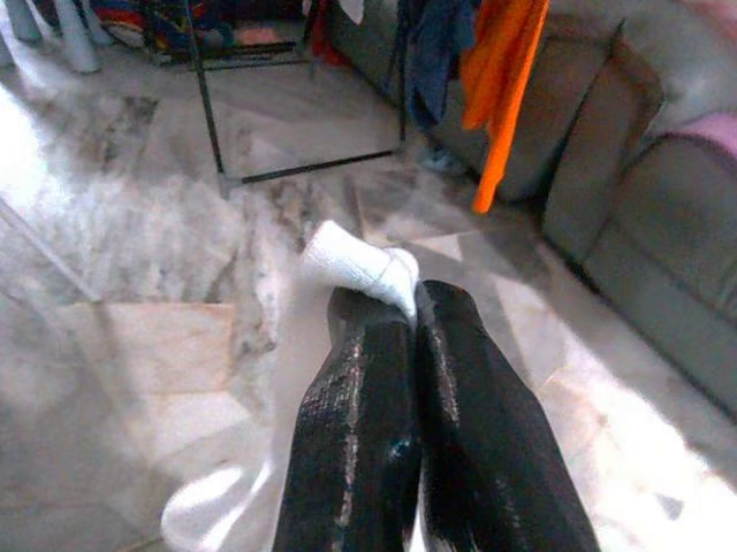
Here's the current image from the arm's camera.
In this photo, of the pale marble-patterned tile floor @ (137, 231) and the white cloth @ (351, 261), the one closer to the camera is the white cloth.
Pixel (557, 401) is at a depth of 0.877 metres.
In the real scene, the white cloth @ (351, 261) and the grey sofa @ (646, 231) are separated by 0.951 metres, point to point.
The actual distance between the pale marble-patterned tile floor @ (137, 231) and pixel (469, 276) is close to 0.741 metres.
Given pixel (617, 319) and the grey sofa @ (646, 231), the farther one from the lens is pixel (617, 319).
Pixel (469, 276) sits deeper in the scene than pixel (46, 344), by 0.256 metres.
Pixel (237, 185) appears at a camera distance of 1.152 metres.
